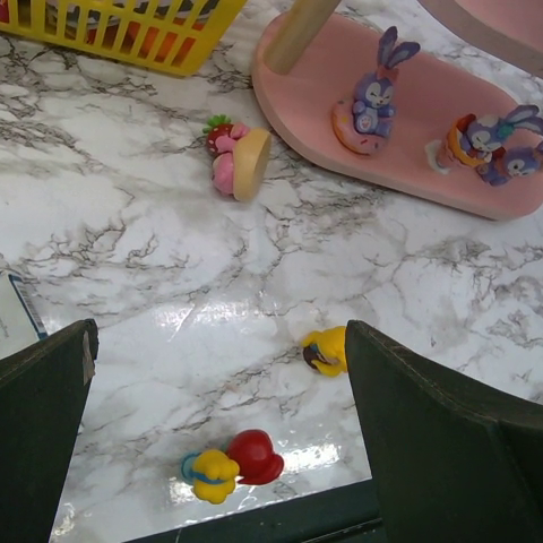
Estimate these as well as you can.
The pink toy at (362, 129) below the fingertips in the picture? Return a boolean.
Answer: False.
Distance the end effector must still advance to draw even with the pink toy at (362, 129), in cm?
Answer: 27.5 cm ahead.
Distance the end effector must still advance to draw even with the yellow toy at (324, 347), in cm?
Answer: 9.8 cm ahead.
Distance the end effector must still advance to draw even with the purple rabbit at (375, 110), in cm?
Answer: 29.8 cm ahead.
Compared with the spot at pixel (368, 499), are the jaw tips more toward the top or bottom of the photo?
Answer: The jaw tips are nearer the top of the photo than the spot at pixel (368, 499).
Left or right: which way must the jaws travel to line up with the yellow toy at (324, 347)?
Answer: For the yellow toy at (324, 347), it's right.
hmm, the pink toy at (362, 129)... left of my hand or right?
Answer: It's right for the pink toy at (362, 129).
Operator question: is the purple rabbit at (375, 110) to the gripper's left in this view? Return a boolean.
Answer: False
